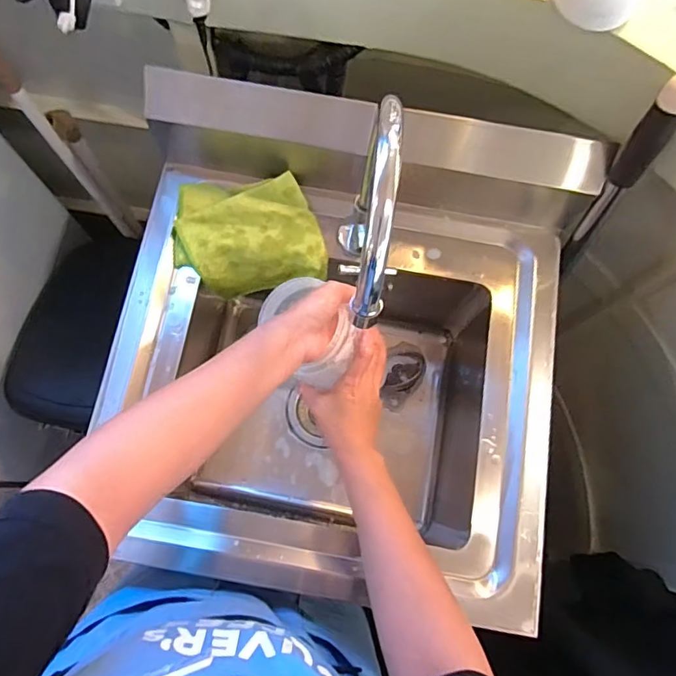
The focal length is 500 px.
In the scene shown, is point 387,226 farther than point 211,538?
No

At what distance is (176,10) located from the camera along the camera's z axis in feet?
1.806

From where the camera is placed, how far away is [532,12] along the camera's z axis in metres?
0.488

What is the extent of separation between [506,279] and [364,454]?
286mm

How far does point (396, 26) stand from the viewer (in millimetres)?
543

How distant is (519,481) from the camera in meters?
0.544

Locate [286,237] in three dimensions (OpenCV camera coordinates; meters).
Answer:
(-0.062, -0.120, 0.608)

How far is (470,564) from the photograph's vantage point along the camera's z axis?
52.2 centimetres

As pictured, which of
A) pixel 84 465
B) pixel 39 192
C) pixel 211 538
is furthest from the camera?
pixel 39 192

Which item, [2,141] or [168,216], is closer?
[168,216]

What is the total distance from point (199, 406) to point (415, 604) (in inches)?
8.96

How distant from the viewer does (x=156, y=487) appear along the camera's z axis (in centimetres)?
33.8

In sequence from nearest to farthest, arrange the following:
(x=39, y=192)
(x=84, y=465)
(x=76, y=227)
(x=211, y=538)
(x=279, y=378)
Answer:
(x=84, y=465) < (x=279, y=378) < (x=211, y=538) < (x=39, y=192) < (x=76, y=227)

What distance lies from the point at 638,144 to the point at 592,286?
318 mm

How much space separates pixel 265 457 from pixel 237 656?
40.0 cm

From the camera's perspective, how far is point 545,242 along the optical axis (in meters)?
0.633

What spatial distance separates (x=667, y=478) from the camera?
2.584 ft

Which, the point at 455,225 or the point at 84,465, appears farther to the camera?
the point at 455,225

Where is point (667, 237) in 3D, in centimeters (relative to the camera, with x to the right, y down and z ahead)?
(40.4, -12.2, 63.8)

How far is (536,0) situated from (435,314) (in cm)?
37.4

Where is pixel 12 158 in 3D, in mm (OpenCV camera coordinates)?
(-512, -280, 778)

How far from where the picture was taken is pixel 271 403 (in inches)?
29.83

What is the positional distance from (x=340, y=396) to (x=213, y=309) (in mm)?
323
